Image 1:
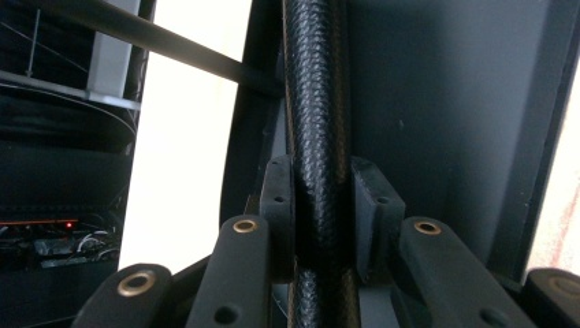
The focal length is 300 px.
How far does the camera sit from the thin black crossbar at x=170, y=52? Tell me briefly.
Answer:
Maybe 0.4 feet.
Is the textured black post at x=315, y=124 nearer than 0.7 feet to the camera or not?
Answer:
yes
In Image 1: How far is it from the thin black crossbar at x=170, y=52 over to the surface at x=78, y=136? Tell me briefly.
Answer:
About 5.5 feet, straight-line.
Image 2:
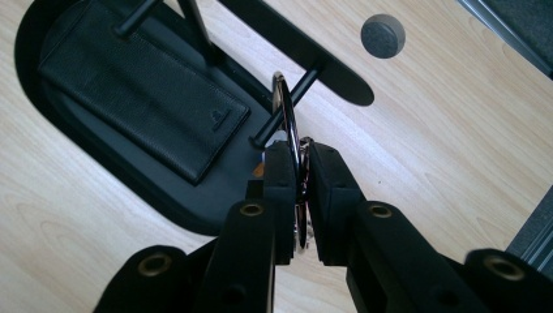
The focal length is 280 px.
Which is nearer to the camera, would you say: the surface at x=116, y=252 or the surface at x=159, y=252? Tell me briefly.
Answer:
The nearer one is the surface at x=159, y=252.
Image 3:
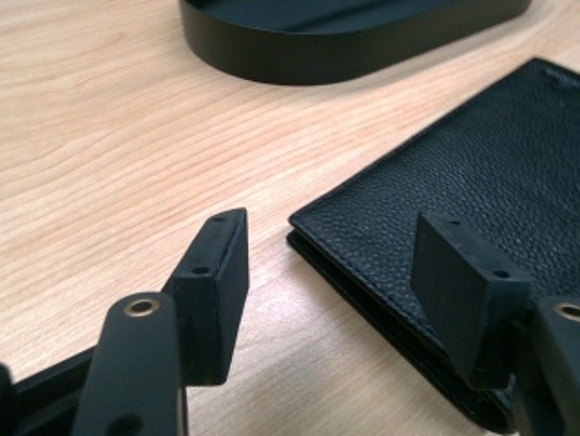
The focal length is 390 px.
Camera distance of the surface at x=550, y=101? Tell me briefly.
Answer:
Looks like 0.7 feet.
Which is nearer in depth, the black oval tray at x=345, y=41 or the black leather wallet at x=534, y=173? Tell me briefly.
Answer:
The black leather wallet is closer.
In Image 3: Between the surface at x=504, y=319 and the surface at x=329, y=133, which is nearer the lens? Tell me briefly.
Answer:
Pretty sure it's the surface at x=504, y=319.
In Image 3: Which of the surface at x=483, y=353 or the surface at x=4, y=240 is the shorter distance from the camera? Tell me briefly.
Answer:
It looks like the surface at x=483, y=353 is nearer.
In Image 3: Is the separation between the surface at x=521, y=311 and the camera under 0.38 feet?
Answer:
yes
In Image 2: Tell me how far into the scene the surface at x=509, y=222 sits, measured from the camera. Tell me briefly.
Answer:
Maybe 1.0 feet.
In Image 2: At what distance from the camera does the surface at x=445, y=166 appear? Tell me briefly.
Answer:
I'd say 1.0 feet.
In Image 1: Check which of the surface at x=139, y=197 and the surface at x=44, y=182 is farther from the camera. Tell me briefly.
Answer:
the surface at x=44, y=182
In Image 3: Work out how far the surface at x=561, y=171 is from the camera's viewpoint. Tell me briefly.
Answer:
Depth: 0.6 feet.
